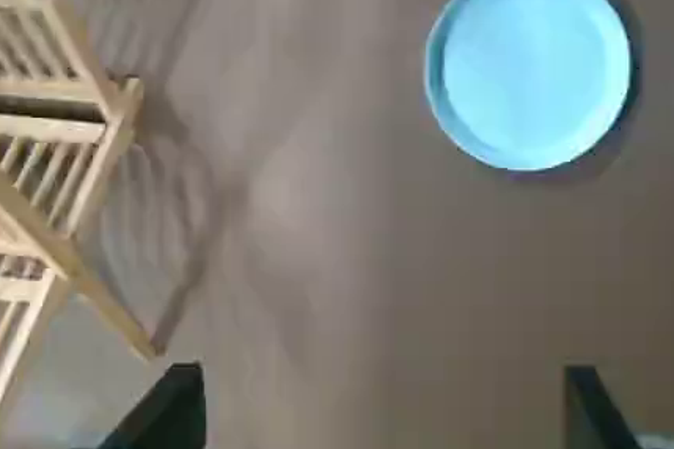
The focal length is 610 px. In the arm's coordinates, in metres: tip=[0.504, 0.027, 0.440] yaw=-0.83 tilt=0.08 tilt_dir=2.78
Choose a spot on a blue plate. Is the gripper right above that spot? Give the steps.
Blue plate: at (530, 65)
Spot straight below the gripper: (446, 146)
Gap right in the picture ≈ 0.079 m
Gap up in the picture ≈ 0.077 m
Picture right, in the arm's axes = (cos(yaw), sin(yaw)) = (cos(-0.83), sin(-0.83)) = (0.675, -0.738)
Picture up, in the arm's axes = (-sin(yaw), cos(yaw)) = (0.738, 0.675)
Move = gap right × picture right + gap up × picture up = 0.079 × (0.675, -0.738) + 0.077 × (0.738, 0.675) = (0.110, -0.006) m
Goal = tip + move = (0.504, 0.027) + (0.110, -0.006) = (0.614, 0.021) m
Length of the move = √(0.110² + (-0.006)²) = 0.110 m
Lined up (within 0.02 m)? 0.110 ≥ 0.02, so no
